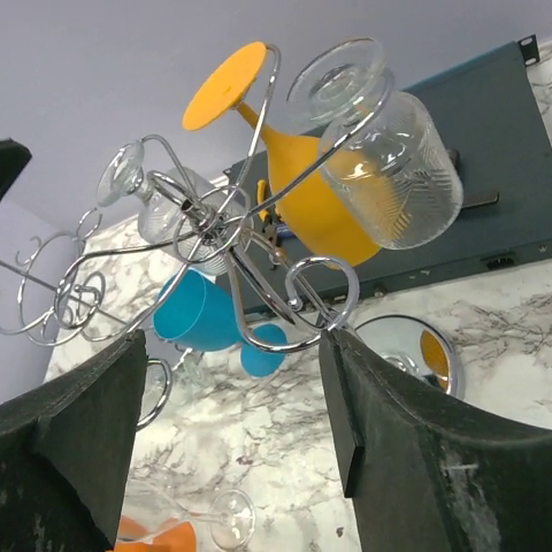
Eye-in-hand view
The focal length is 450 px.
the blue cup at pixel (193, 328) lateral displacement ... left by 57 millimeters
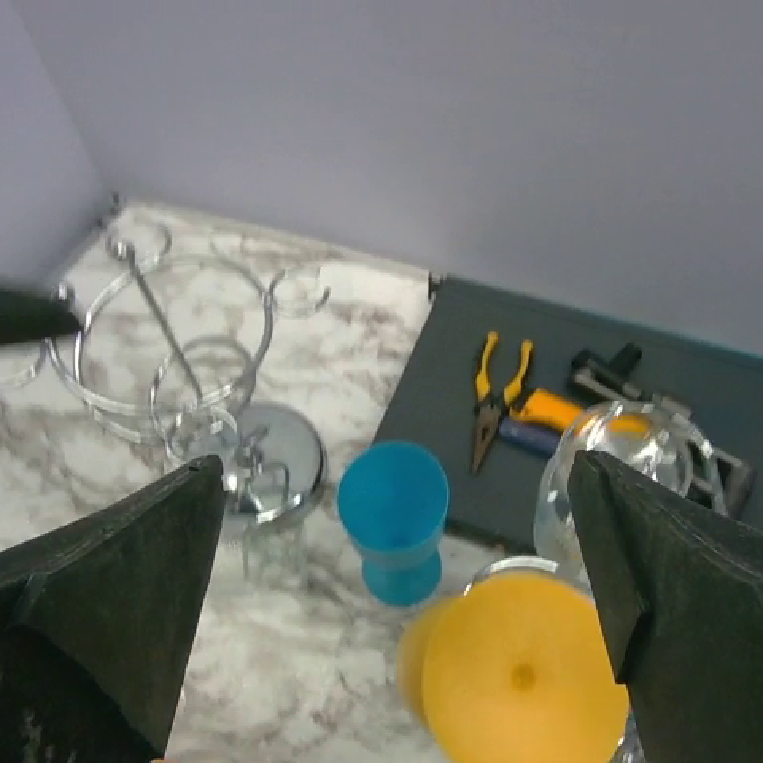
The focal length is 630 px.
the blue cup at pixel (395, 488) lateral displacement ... left by 19 millimeters
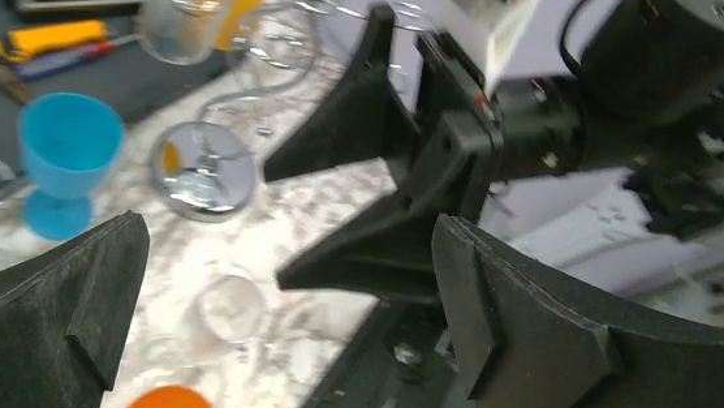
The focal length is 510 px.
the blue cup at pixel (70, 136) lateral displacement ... left by 232 millimeters
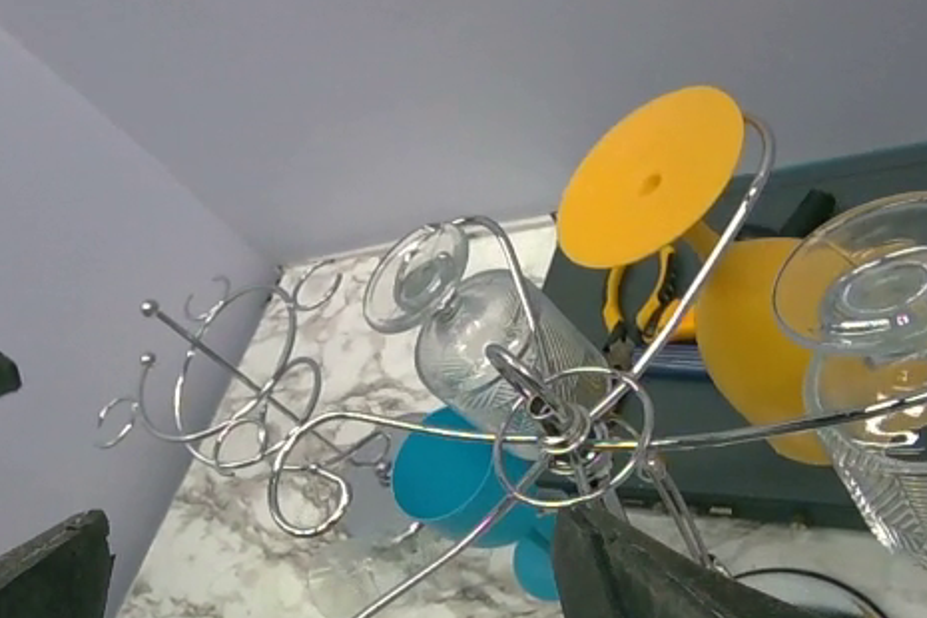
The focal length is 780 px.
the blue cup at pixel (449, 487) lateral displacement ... right by 65 millimeters
